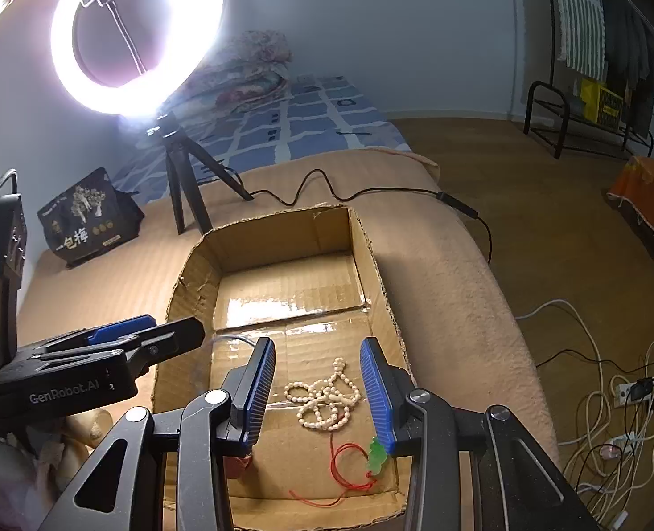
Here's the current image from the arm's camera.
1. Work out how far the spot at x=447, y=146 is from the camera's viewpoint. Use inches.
Roughly 45.0 inches
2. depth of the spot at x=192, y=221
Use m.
Roughly 0.412 meters
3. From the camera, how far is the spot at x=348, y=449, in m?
Roughly 0.166 meters
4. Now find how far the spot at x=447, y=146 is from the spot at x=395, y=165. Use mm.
Roughly 948 millimeters
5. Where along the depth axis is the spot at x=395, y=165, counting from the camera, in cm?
Roughly 42.9 centimeters
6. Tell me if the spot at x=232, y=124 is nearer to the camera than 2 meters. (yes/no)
Yes
